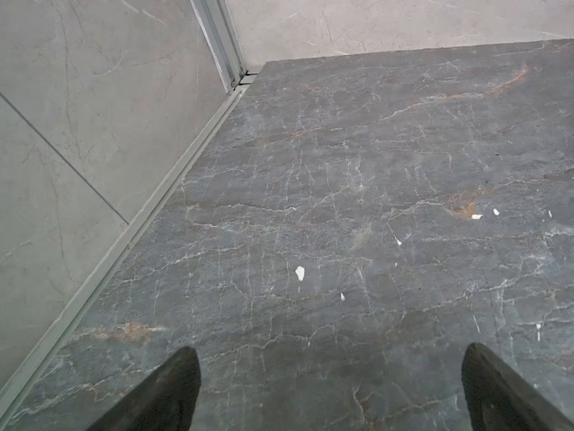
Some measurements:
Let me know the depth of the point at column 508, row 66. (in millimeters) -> 280 mm.
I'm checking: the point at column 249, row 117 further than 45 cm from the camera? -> No.
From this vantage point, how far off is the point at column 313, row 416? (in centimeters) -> 14.5 cm.
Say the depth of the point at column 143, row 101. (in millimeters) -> 360 mm.
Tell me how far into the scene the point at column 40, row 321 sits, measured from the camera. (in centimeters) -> 28.7 cm.
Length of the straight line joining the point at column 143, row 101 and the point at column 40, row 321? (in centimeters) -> 22.8 cm.
